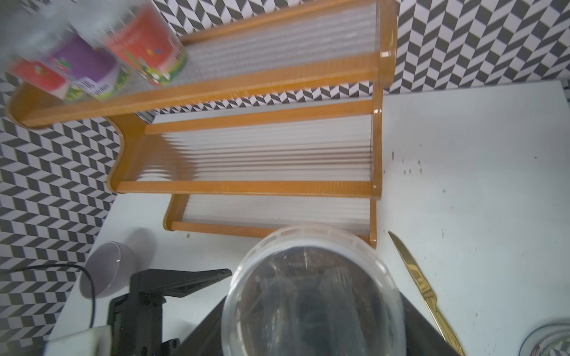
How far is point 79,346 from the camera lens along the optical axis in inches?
5.41

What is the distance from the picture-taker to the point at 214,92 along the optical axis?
0.613 ft

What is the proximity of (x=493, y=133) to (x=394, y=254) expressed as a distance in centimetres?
30.8

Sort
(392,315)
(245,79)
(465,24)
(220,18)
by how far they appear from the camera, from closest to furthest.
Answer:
(392,315) < (245,79) < (465,24) < (220,18)

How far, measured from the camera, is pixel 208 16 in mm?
423

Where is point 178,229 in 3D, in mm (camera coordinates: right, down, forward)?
(-293, 104, 488)

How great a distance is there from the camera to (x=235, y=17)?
415 millimetres

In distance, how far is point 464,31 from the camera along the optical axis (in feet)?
1.227

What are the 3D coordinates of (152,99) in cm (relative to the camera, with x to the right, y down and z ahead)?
(-15.2, -8.3, 20.8)

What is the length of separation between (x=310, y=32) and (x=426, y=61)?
1.233 feet

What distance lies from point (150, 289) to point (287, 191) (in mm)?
179

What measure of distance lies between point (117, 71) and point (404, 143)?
48.9cm

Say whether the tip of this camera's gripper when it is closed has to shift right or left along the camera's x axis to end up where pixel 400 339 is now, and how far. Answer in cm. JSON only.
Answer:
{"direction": "right", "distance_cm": 3.1}

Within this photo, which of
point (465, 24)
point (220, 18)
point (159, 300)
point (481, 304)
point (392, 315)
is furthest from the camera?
point (220, 18)

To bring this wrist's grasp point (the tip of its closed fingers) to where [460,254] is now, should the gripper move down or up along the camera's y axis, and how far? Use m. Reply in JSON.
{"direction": "down", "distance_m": 0.060}

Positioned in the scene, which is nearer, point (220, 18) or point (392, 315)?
point (392, 315)

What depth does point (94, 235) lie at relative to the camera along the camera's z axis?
0.619 m

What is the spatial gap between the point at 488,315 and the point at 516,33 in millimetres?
456

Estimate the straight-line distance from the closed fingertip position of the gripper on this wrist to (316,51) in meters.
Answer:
0.183

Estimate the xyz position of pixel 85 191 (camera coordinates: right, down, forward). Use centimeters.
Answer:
(-63.8, 1.9, 59.7)

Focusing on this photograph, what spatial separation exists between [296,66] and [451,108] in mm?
438

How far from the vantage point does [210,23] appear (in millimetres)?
433

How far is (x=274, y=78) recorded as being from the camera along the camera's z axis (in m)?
0.173

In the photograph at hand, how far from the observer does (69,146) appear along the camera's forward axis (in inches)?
22.07

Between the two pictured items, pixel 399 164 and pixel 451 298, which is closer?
pixel 451 298

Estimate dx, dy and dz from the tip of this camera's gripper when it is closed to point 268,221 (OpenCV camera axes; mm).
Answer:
(-68, 26, 349)

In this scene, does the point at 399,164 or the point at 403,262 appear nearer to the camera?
the point at 403,262
